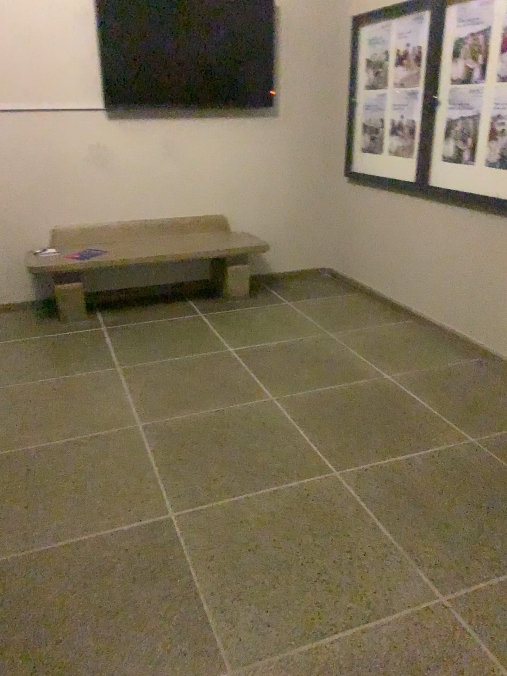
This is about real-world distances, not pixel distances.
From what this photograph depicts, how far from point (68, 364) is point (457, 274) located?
2.42 meters

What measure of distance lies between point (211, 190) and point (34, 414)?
2384 millimetres

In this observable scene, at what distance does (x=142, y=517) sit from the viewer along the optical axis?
208 centimetres

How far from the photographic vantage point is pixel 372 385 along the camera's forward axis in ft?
10.0

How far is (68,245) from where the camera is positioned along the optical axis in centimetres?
408

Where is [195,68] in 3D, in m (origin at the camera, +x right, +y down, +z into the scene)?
(-0.41, -1.88, 4.03)

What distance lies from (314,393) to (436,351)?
97cm

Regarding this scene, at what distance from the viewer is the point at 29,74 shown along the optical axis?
374 cm

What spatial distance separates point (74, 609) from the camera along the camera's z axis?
1.70m

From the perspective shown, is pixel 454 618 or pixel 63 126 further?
pixel 63 126

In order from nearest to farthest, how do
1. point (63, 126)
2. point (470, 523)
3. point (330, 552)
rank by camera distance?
point (330, 552)
point (470, 523)
point (63, 126)

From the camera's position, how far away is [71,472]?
7.66 ft

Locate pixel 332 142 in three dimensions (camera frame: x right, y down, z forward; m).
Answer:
(0.66, -1.55, 4.62)

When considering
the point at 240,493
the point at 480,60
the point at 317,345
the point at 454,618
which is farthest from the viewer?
the point at 317,345

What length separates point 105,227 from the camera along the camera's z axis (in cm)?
425

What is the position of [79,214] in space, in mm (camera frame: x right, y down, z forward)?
(-1286, -867, 4156)

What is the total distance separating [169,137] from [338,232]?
163 cm

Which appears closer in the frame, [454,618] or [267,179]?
[454,618]

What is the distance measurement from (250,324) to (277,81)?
193 cm

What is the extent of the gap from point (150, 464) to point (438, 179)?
97.2 inches

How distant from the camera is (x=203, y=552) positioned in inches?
75.3

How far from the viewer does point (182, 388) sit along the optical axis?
306 centimetres

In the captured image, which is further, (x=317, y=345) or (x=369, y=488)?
(x=317, y=345)
